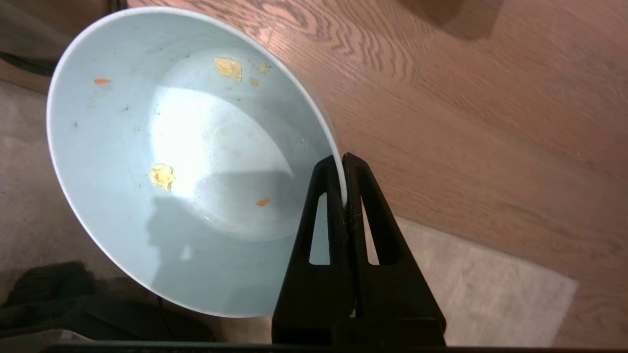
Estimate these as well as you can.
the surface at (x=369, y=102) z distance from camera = 65.3cm
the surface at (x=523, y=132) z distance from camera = 74.1cm
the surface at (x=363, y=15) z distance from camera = 62.4cm
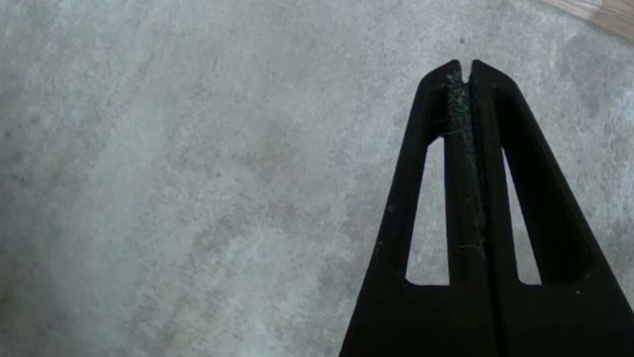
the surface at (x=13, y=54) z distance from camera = 78.0cm
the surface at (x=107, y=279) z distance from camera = 74.2cm
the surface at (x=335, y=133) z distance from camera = 70.9cm
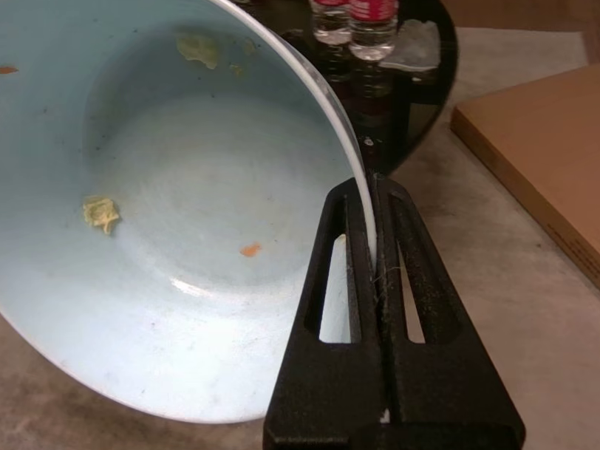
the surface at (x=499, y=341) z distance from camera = 83.1cm
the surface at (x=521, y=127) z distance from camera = 110.1cm
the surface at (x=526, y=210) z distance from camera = 101.7cm
